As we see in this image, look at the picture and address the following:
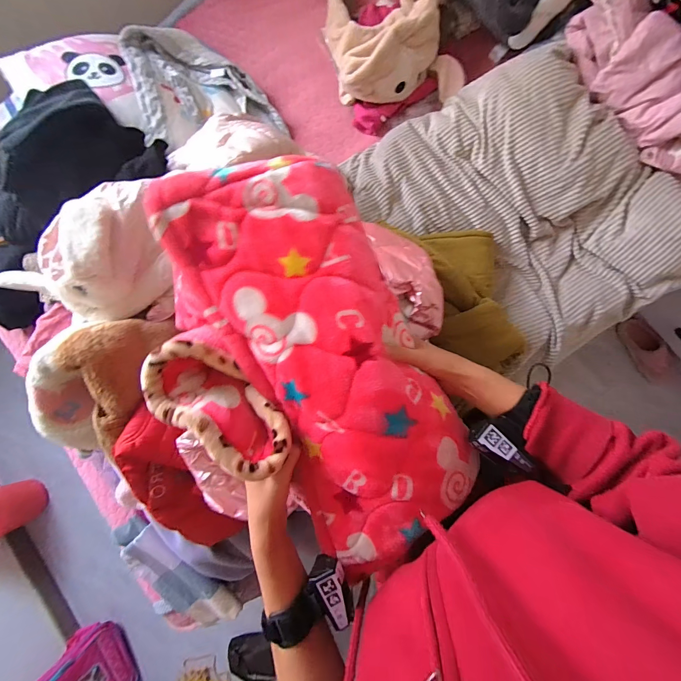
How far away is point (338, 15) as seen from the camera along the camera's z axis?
33.04 inches

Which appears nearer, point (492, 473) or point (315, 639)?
point (315, 639)

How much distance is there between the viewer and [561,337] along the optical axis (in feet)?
2.50

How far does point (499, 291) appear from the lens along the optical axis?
0.82 meters

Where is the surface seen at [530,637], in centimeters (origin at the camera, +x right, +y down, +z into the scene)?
(10.9, 17.0, 18.6)

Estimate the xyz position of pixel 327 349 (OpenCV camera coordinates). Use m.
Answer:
(-0.013, 0.009, 0.328)

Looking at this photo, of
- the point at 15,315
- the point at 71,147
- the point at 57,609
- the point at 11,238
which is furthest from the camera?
the point at 57,609

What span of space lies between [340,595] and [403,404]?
21.1cm

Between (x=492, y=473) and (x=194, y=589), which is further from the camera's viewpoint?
(x=194, y=589)

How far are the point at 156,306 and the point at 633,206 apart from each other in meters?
1.00

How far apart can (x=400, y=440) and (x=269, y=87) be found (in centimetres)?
106.7

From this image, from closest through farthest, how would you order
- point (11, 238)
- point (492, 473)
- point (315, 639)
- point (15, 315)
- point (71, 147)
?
point (315, 639) → point (492, 473) → point (71, 147) → point (11, 238) → point (15, 315)

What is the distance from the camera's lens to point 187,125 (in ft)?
2.68

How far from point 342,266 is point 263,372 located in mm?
143

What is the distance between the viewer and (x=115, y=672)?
1.24 metres

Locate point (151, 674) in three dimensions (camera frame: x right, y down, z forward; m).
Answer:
(-0.741, 1.309, 1.274)

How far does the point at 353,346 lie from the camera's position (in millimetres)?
327

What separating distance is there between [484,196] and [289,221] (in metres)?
0.63

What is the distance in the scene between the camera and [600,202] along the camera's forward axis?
2.364 ft

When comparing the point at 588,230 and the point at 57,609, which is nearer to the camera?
the point at 588,230

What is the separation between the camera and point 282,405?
1.175 feet

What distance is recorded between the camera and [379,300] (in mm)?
354

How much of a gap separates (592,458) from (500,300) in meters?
0.56
